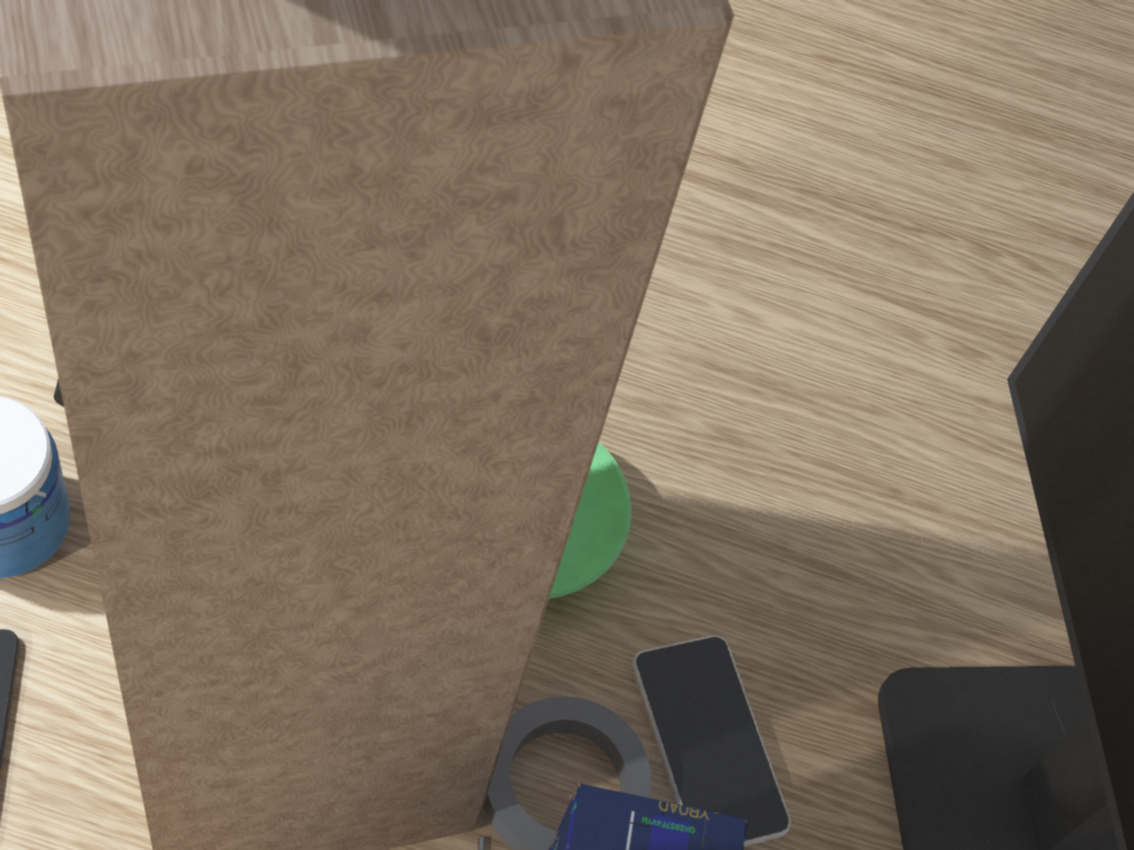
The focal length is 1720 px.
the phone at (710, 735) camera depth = 1161 mm.
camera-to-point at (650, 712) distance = 1164 mm.
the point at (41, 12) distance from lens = 454 mm.
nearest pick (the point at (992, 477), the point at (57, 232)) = The point at (57, 232).
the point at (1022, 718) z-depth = 1199 mm.
